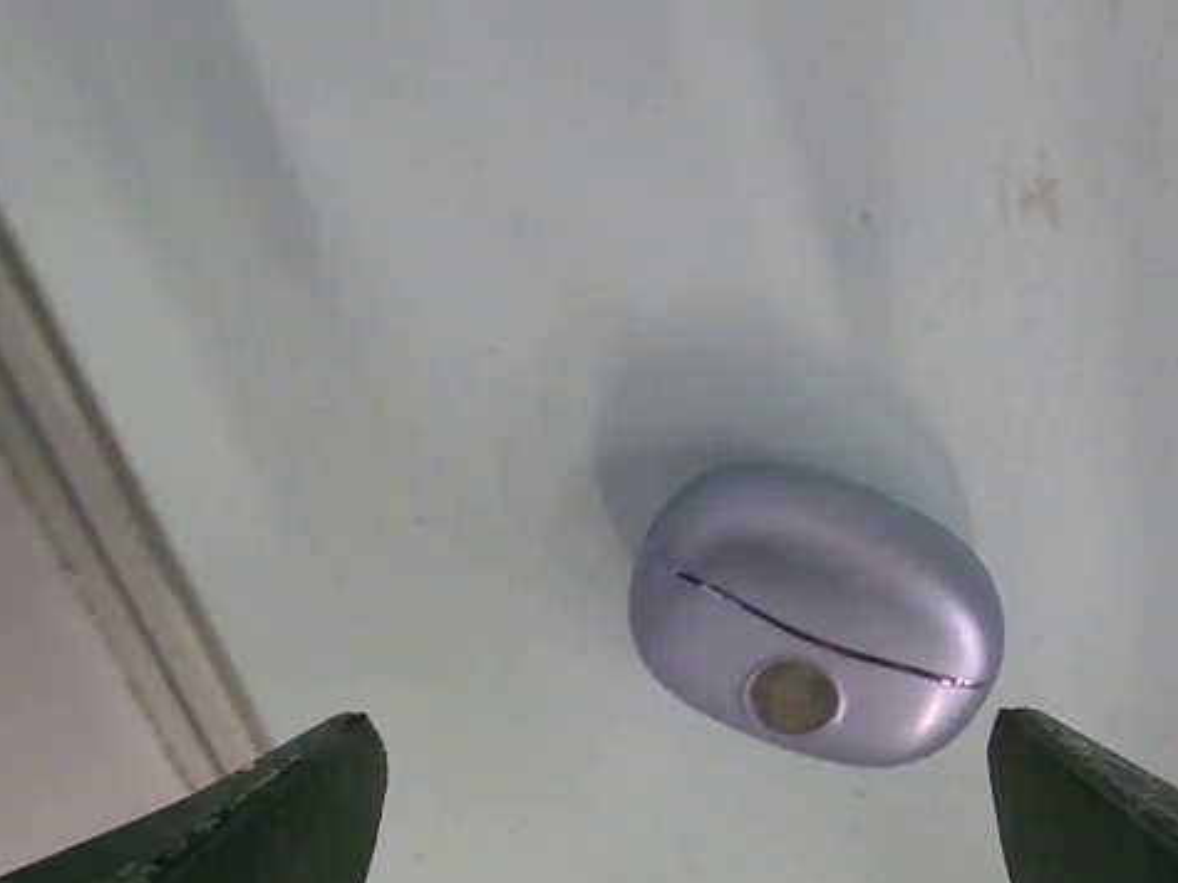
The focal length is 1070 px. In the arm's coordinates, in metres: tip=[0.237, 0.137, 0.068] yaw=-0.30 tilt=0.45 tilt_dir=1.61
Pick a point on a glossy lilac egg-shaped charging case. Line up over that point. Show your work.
Glossy lilac egg-shaped charging case: at (814, 606)
Going straight down, the gripper lands at: (716, 626)
Gap right in the picture ≈ 0.016 m
Gap up in the picture ≈ 0.003 m
Picture right, in the arm's axes = (cos(yaw), sin(yaw)) = (cos(-0.30), sin(-0.30)) = (0.955, -0.296)
Picture up, in the arm's axes = (-sin(yaw), cos(yaw)) = (0.296, 0.955)
Move = gap right × picture right + gap up × picture up = 0.016 × (0.955, -0.296) + 0.003 × (0.296, 0.955) = (0.016, -0.002) m
Goal = tip + move = (0.237, 0.137) + (0.016, -0.002) = (0.253, 0.135) m
Length of the move = √(0.016² + (-0.002)²) = 0.016 m
Lined up already (within 0.02 m)? 0.016 < 0.02, so yes
